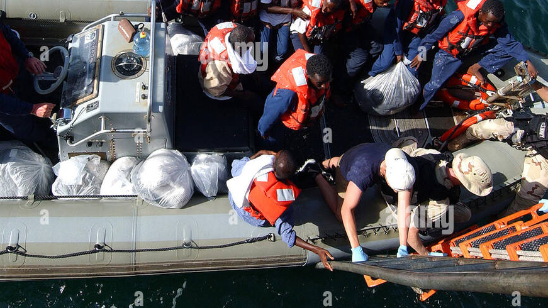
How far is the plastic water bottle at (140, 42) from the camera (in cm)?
441.4
